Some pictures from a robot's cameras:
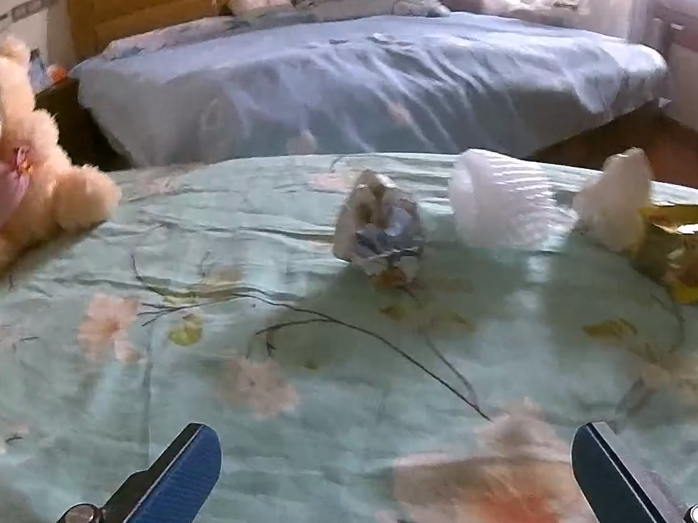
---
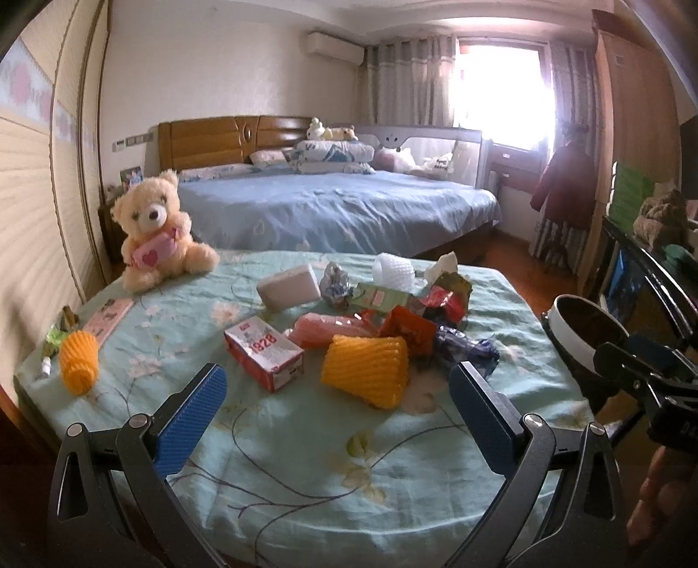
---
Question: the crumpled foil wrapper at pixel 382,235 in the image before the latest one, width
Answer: 5 centimetres

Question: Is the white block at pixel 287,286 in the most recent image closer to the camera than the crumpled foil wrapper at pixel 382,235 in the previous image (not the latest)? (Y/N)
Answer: N

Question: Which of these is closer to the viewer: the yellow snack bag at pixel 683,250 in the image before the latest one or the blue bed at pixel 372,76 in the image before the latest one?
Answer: The yellow snack bag

